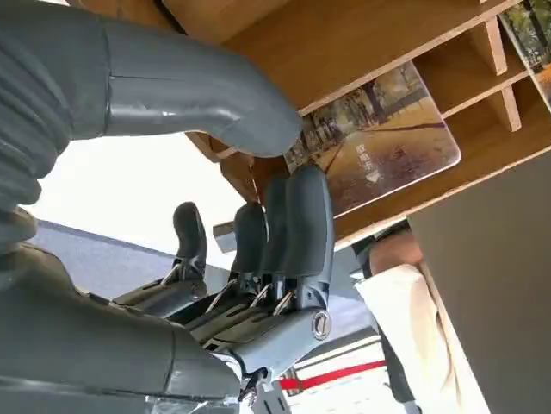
Of the spot at pixel (266, 22) and the spot at pixel (326, 84), the one in front from the camera's view is the spot at pixel (326, 84).
Out of the spot at pixel (349, 105) and the spot at pixel (222, 228), closest to the camera is the spot at pixel (349, 105).
The depth of the card at pixel (380, 143) is 13.3 cm.
Comparing how far the spot at pixel (366, 222) and the spot at pixel (349, 59) are from the camera, the nearer is the spot at pixel (349, 59).
Looking through the camera, the spot at pixel (353, 60) is about 12.7 cm away.
